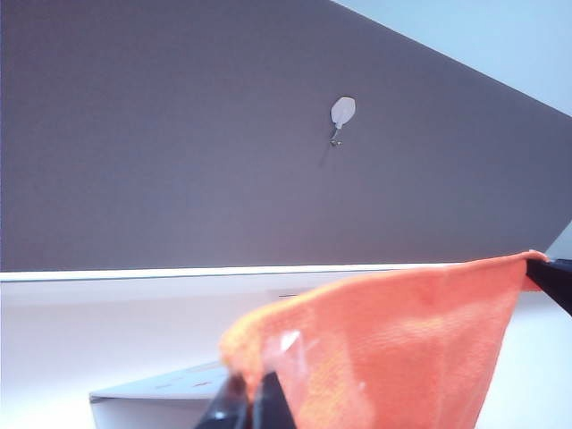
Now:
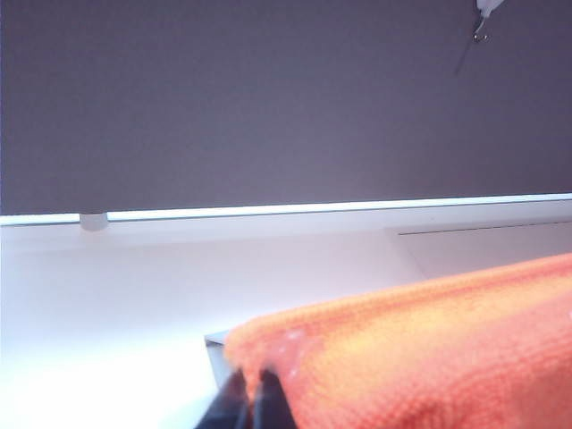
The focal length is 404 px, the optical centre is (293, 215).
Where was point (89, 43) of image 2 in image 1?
[5, 121]
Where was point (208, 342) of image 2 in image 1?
[94, 399]
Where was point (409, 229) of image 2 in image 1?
[288, 291]
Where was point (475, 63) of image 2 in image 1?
[333, 160]
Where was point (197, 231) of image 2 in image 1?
[86, 293]
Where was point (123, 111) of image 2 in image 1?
[27, 179]
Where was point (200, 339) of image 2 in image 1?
[86, 396]
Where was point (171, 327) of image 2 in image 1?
[54, 386]
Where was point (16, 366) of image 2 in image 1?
out of view
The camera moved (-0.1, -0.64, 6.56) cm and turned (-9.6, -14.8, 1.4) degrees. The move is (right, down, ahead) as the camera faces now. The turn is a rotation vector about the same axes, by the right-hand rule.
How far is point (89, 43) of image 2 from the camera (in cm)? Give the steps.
Match in image 1: (5, 121)
Lens distortion: small
Without the rotation = (5, 121) rotated by (9.6, 14.8, -1.4) degrees = (128, 69)
Parallax in x = 128 - 89 = 39 px
Pixels from centre = 128 - 293 = -165 px
Depth = (focal length * move right - pixels from centre * move ahead) / parallax = (404 * (-0.1) - (-165) * 6.56) / 39 = (-40.4 - (-1082.4)) / 39 = 1042 / 39 = 26.7 cm
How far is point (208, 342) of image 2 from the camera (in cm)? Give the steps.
Match in image 1: (94, 399)
Lens distortion: small
Without the rotation = (94, 399) rotated by (9.6, 14.8, -1.4) degrees = (222, 314)
Parallax in y = 314 - 342 = -28 px
Pixels from centre = 314 - 215 = 99 px
Depth = (focal length * move down - pixels from centre * move ahead) / parallax = (404 * (-0.64) - 99 * 6.56) / (-28) = (-258.56 - 649.44) / (-28) = -908 / (-28) = 32.4 cm
